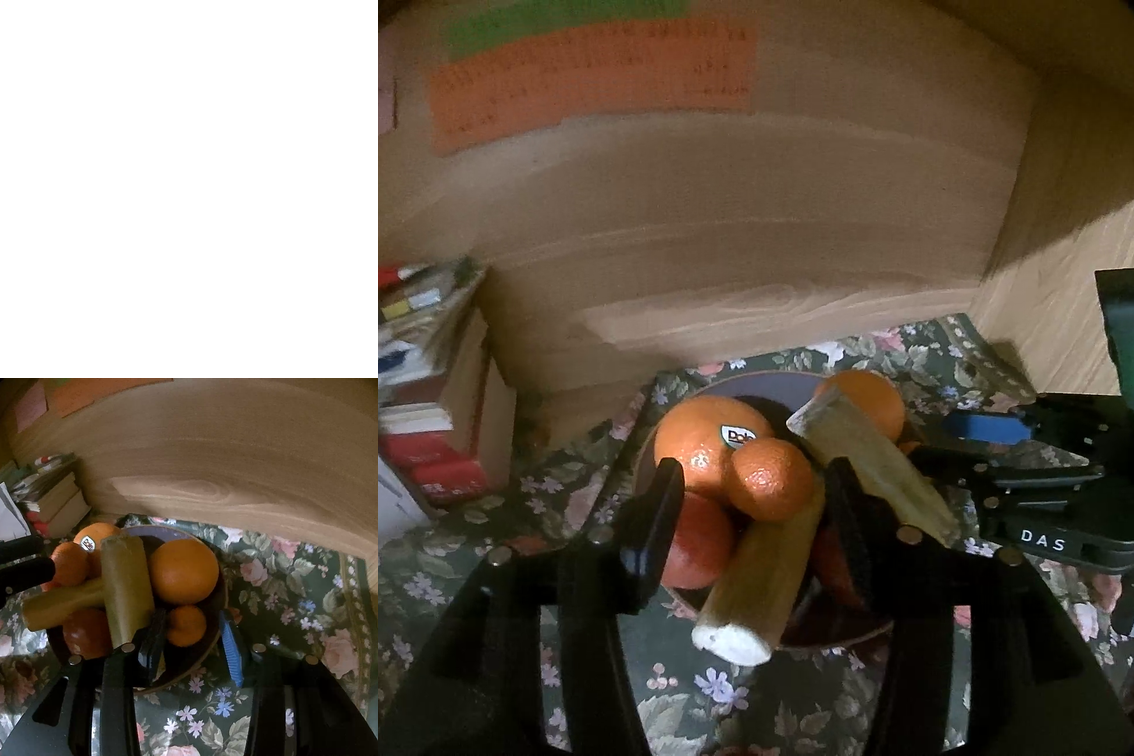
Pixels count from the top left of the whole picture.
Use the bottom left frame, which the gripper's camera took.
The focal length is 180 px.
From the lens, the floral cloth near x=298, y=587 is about 18.2 centimeters away.
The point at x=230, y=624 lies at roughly 9.6 centimeters from the camera.
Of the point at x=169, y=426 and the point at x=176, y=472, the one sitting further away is the point at x=176, y=472.
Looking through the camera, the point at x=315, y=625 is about 14.7 centimeters away.
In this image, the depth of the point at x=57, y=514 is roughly 23.4 centimeters.
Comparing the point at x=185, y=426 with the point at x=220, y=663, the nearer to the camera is the point at x=220, y=663.
